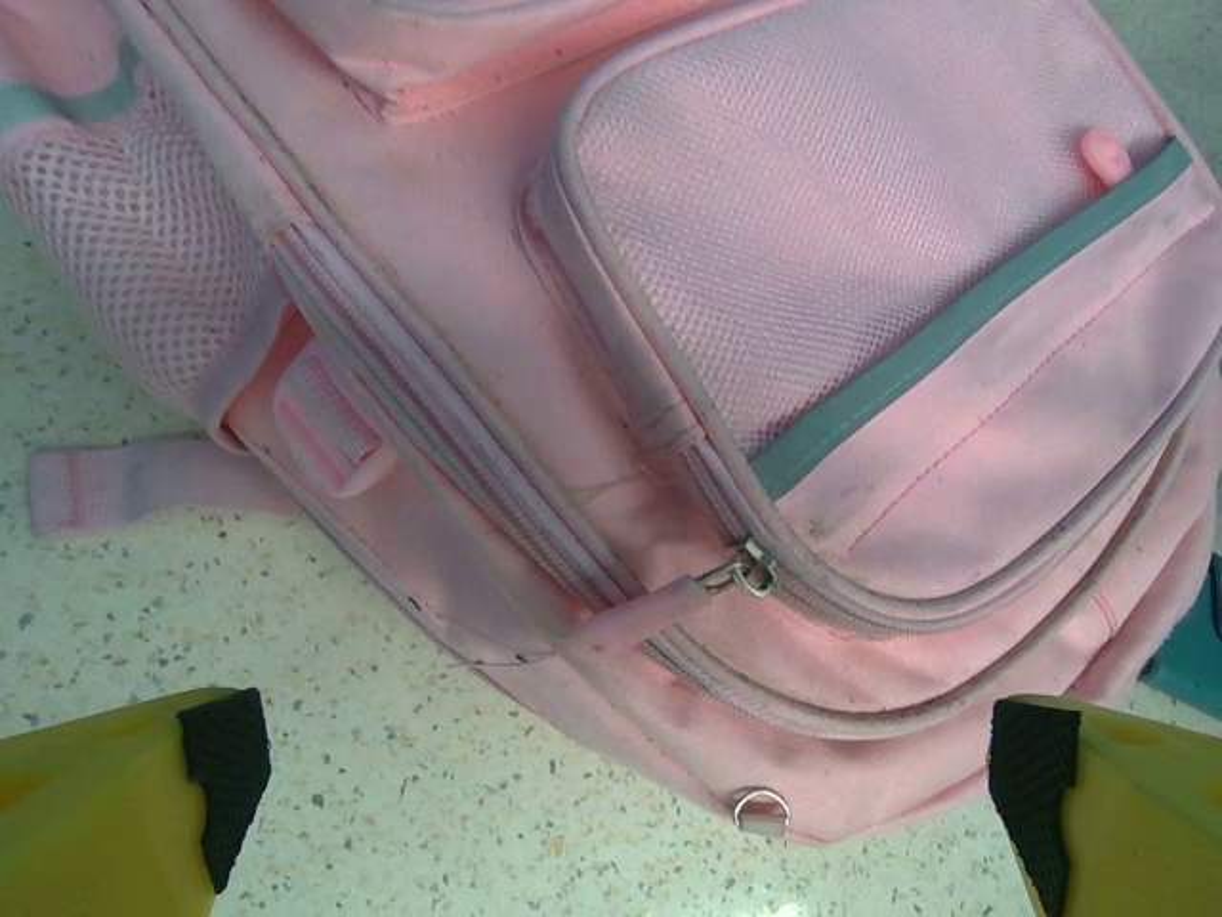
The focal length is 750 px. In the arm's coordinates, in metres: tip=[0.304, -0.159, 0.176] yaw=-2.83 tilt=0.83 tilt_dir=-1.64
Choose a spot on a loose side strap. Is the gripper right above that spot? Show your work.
Loose side strap: pixel (115, 488)
Going straight down, the gripper lands at: (434, 694)
Gap right in the image ≈ -0.099 m
Gap up in the image ≈ 0.058 m
Image right, in the arm's axes = (cos(yaw), sin(yaw)) = (cos(-2.83), sin(-2.83)) = (-0.952, -0.307)
Image up, in the arm's axes = (-sin(yaw), cos(yaw)) = (0.307, -0.952)
Move = gap right * image right + gap up * image up = -0.099 * (-0.952, -0.307) + 0.058 * (0.307, -0.952) = (0.112, -0.025) m
Target = tip + move = (0.304, -0.159) + (0.112, -0.025) = (0.416, -0.184) m
Distance to move = sqrt(0.112^2 + (-0.025)^2) = 0.115 m
Lined up (within 0.02 m)? 0.115 >= 0.02, so no
